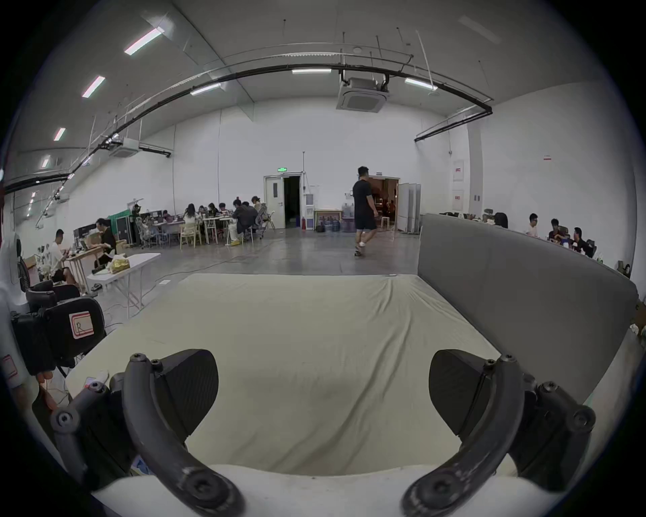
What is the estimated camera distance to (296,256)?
12.685ft

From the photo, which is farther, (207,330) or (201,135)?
(201,135)

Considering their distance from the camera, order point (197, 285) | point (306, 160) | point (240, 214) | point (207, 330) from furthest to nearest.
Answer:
point (306, 160), point (240, 214), point (197, 285), point (207, 330)

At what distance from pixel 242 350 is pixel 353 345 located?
459mm

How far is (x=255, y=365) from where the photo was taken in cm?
61.6

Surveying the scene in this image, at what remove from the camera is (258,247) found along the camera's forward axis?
454.9cm

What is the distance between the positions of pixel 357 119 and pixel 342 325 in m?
7.563

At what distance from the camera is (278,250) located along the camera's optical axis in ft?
14.061

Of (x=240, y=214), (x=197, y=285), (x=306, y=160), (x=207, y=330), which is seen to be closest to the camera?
(x=207, y=330)

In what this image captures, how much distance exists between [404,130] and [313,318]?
801.9 centimetres

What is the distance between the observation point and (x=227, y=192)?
21.571 ft

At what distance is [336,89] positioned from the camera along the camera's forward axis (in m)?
5.014

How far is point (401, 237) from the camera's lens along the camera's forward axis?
575.1cm

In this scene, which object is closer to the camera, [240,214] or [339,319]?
[339,319]

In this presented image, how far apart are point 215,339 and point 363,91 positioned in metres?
4.276

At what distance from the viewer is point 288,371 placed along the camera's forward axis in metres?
0.602

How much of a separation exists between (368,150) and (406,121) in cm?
217.2

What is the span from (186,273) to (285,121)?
20.600 ft

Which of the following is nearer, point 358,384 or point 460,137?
point 358,384

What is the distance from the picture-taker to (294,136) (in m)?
6.075

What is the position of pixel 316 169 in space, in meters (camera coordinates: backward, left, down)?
(-6.462, 0.248, -3.254)

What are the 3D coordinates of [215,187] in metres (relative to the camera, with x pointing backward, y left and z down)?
(-6.485, 4.271, -2.807)

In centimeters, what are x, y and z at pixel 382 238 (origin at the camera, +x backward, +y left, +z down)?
(-557.5, -180.4, -61.5)
